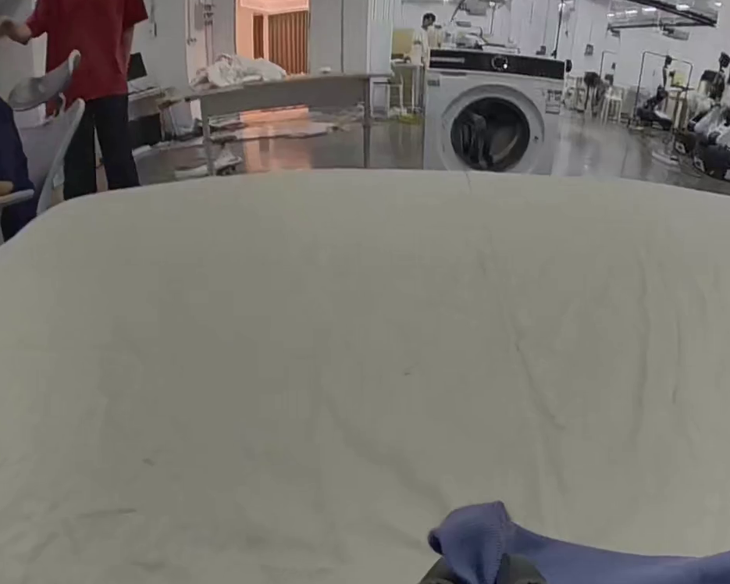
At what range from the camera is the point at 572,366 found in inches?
12.65

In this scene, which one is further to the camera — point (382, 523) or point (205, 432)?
point (205, 432)

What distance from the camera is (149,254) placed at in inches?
23.42

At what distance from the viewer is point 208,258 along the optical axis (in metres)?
0.558

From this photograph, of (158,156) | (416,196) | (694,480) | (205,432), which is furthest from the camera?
(158,156)

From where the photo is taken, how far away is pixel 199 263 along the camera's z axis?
21.49 inches

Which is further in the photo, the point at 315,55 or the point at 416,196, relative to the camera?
the point at 315,55

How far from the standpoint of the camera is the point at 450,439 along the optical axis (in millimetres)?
271

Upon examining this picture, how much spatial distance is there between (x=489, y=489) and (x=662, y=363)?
207 millimetres

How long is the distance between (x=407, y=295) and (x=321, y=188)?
419 millimetres

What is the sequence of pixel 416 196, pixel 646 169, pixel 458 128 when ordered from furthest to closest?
pixel 646 169
pixel 458 128
pixel 416 196

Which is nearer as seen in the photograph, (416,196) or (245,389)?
(245,389)

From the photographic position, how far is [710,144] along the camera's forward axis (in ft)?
11.681

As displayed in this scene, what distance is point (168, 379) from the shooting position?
35.0 cm

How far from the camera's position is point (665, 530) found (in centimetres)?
18.5

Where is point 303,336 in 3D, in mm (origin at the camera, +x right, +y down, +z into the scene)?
(-54, 37, 387)

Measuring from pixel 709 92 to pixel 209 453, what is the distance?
6528 millimetres

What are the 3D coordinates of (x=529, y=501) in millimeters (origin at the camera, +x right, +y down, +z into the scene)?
(91, 121, 221)

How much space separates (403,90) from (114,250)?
6.335 m

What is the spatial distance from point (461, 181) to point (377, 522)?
682 mm

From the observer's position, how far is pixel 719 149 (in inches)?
135.60

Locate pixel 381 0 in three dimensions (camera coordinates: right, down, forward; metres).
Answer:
(-0.036, -4.540, 6.080)

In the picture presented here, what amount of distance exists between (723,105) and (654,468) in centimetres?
562.3
